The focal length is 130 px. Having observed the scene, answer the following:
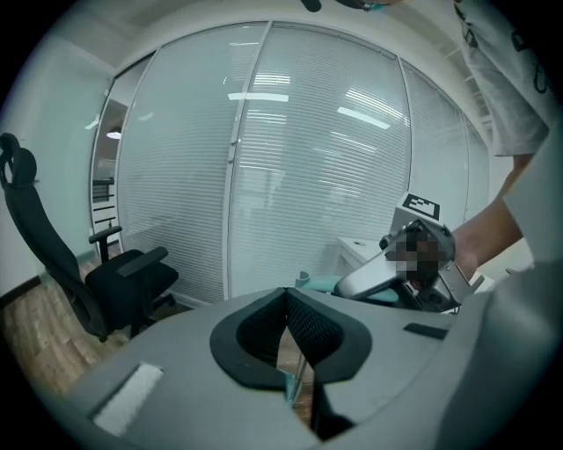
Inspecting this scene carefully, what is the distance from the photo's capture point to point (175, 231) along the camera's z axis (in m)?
0.72

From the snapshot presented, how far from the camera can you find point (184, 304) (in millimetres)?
835

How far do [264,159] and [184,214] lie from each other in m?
0.58

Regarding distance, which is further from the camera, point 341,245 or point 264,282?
point 264,282

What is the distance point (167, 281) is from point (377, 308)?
868 millimetres

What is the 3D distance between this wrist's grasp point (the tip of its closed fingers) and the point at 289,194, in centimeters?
61.5

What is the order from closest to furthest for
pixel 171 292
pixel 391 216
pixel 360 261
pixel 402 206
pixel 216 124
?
pixel 402 206 → pixel 360 261 → pixel 216 124 → pixel 391 216 → pixel 171 292

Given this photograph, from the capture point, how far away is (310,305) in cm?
7.7

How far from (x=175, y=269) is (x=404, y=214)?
119.0 centimetres

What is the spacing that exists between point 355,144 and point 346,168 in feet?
0.52

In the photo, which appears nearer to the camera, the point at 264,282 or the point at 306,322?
the point at 306,322

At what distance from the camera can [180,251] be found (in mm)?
750

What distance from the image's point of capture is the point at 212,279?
80.1cm

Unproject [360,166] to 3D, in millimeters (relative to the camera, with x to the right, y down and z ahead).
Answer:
(440, -327, 655)

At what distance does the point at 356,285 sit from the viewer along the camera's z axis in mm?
112

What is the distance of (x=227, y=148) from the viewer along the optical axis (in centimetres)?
62.1

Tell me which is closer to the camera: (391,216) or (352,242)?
(352,242)

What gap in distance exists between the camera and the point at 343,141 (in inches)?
24.65

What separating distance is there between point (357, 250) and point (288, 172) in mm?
502

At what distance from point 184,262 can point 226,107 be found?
1.01 meters

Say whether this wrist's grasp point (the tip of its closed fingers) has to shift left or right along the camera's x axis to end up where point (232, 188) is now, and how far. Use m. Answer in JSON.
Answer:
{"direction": "left", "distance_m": 0.276}

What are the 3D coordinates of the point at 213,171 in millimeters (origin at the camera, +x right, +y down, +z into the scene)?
(-377, -285, 647)

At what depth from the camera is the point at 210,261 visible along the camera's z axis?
0.77 metres

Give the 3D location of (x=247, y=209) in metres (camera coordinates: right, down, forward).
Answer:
(-0.191, -0.079, 0.706)

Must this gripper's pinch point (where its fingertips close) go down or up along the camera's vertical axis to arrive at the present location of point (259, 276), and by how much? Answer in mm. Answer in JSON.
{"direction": "down", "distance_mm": 276}

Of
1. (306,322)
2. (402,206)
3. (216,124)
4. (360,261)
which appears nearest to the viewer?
(306,322)

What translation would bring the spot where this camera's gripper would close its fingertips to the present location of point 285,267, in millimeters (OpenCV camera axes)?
(9, 210, 665)
